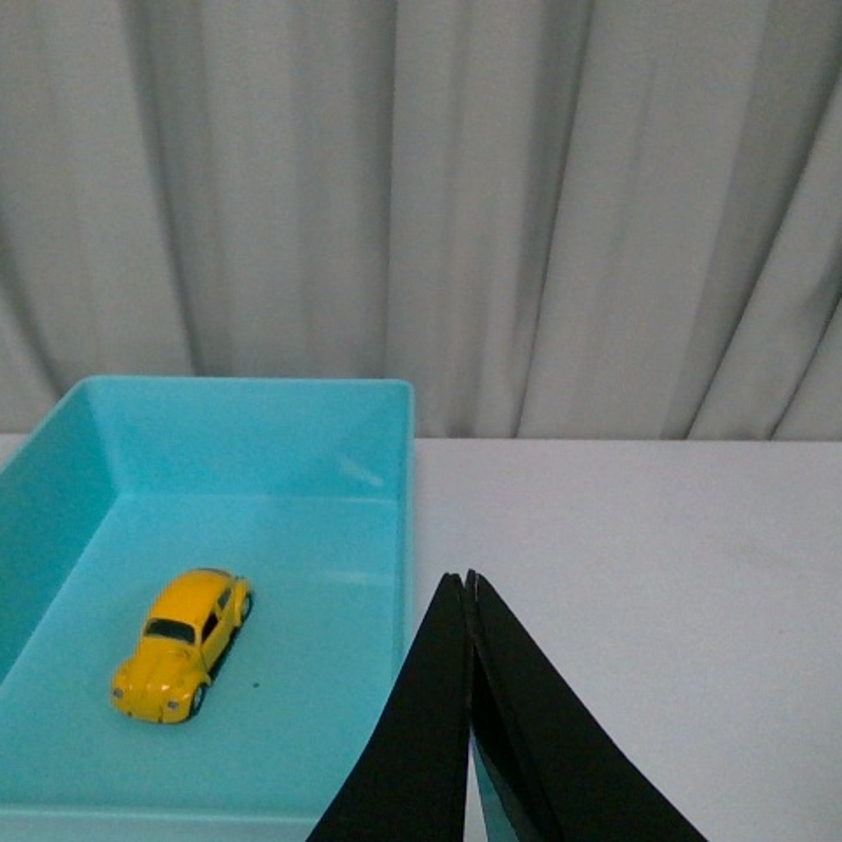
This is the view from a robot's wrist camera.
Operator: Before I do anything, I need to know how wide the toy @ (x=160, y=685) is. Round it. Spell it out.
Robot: five centimetres
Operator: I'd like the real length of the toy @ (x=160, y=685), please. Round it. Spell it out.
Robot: nine centimetres
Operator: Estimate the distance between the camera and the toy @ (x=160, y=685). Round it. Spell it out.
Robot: thirty-seven centimetres
